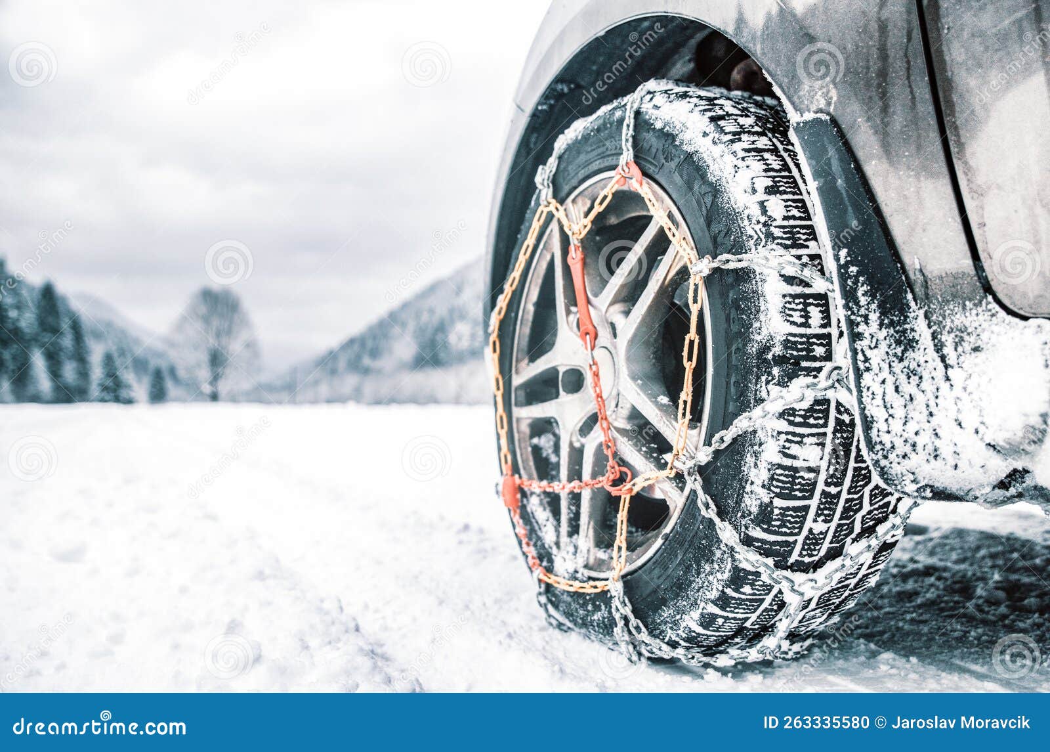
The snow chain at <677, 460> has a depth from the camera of 831 mm.
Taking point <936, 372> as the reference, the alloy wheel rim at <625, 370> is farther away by 286 mm.
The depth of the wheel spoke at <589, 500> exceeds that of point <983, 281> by 390 mm.
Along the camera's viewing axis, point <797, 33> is 702 mm out.
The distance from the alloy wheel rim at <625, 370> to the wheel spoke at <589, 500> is 183 mm.
